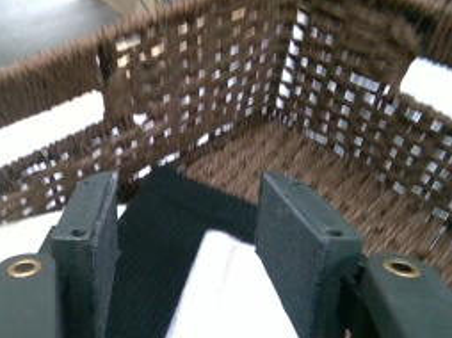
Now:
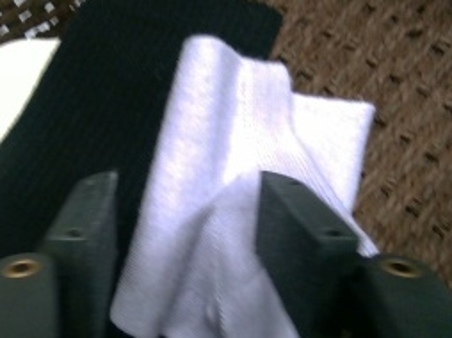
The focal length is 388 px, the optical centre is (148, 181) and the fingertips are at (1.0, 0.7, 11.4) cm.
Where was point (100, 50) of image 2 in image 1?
[150, 221]
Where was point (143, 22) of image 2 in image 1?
[180, 207]
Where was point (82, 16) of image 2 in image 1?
[141, 197]
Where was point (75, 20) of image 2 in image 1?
[136, 198]
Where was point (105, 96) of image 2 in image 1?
[149, 253]
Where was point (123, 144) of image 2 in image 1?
[157, 289]
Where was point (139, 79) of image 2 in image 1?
[173, 245]
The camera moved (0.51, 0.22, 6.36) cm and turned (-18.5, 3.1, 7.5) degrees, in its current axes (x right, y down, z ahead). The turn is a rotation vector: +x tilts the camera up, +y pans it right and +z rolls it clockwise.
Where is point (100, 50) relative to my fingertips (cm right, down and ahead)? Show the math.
In image 1: (150, 221)
Lens distortion: small
Corrected for the turn = (150, 221) rotated by (18.5, -3.1, -7.5) degrees = (126, 95)
Parallax in y = 95 - 50 = 45 px
Pixels from centre = 95 - 181 = -86 px
Depth = (focal length * move down - pixels from centre * move ahead) / parallax = (388 * 0.22 - (-86) * 6.36) / 45 = (85.36 - (-546.96)) / 45 = 632.32 / 45 = 14.1 cm
Right of the camera = (x - centre x) * depth / focal length = (100 - 148) * 14.1 / 388 = -1.7 cm
Down from the camera = (y - centre y) * depth / focal length = (50 - 181) * 14.1 / 388 = -4.8 cm
Offset = (right, down, depth) - fingertips = (-1.7, -4.8, 14.1) - (1.0, 0.7, 11.4) = (-2.7, -5.5, 2.7) cm
Is that point where the fingertips would close? no
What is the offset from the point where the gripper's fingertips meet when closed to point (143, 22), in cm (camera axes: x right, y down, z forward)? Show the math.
In image 1: (180, 207)
Lens distortion: small
Corrected for the turn = (180, 207) rotated by (18.5, -3.1, -7.5) degrees = (154, 77)
Parallax in y = 77 - 22 = 55 px
Pixels from centre = 77 - 181 = -104 px
Depth = (focal length * move down - pixels from centre * move ahead) / parallax = (388 * 0.22 - (-104) * 6.36) / 55 = (85.36 - (-661.44)) / 55 = 746.8 / 55 = 13.6 cm
Right of the camera = (x - centre x) * depth / focal length = (143 - 148) * 13.6 / 388 = -0.2 cm
Down from the camera = (y - centre y) * depth / focal length = (22 - 181) * 13.6 / 388 = -5.6 cm
Offset = (right, down, depth) - fingertips = (-0.2, -5.6, 13.6) - (1.0, 0.7, 11.4) = (-1.2, -6.3, 2.2) cm
Is that point where the fingertips would close? no
